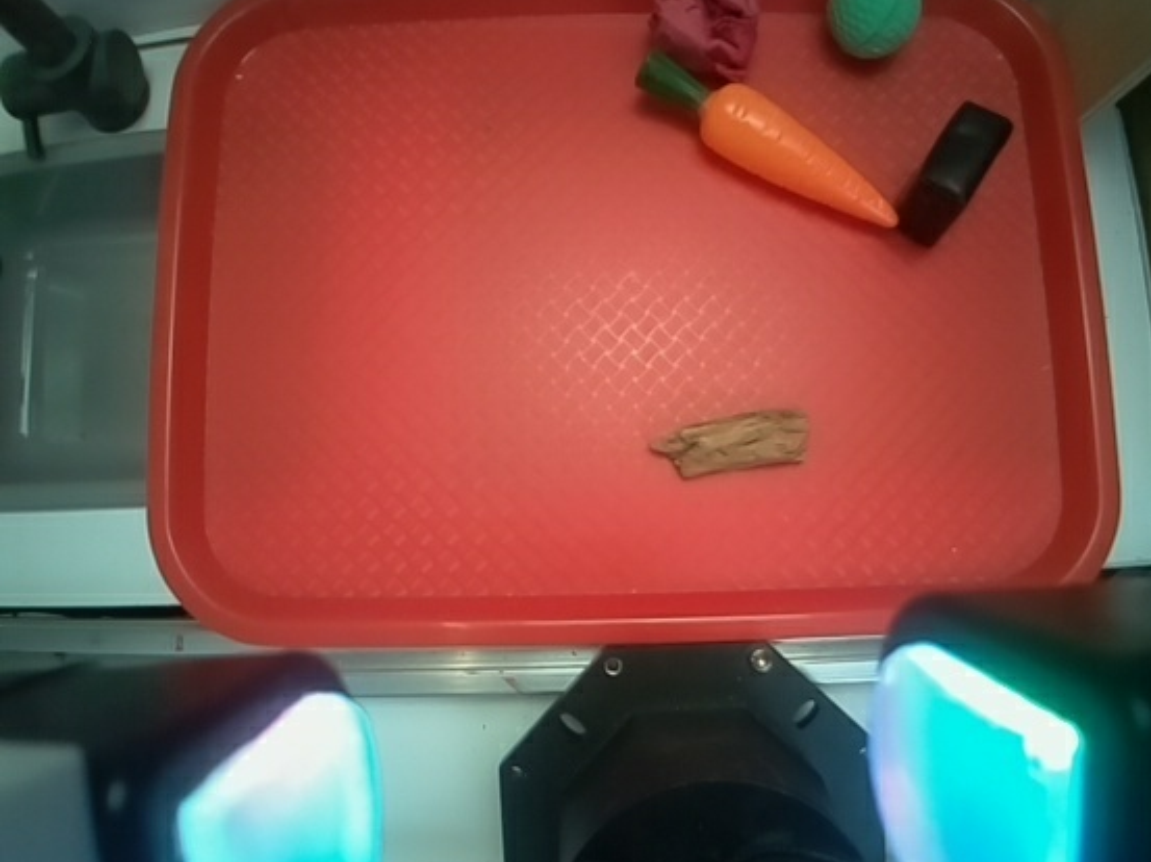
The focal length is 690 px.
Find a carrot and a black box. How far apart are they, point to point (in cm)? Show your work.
Carrot: at (785, 153), depth: about 28.5 cm
Black box: at (956, 171), depth: about 25.7 cm
Offset across the image: about 6.3 cm
Depth offset = 28.5 - 25.7 = 2.8 cm
Total distance = sqrt(offset across the image^2 + depth offset^2) = sqrt(6.3^2 + 2.8^2) = 6.9 cm
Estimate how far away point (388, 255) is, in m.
0.30
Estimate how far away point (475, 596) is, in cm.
28.6
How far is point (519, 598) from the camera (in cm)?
28.6
